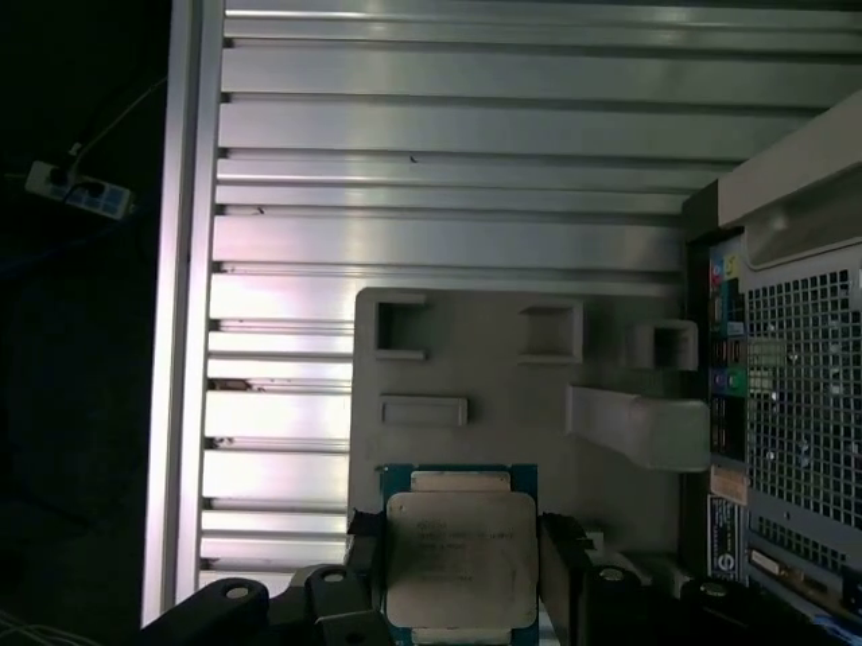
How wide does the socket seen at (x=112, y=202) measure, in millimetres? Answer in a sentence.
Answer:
The socket seen at (x=112, y=202) measures 71 millimetres across.
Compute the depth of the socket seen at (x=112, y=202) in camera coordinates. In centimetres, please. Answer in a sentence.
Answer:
The depth of the socket seen at (x=112, y=202) is 116.9 centimetres.
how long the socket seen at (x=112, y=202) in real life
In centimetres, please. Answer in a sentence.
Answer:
The actual length of the socket seen at (x=112, y=202) is close to 22.9 centimetres.
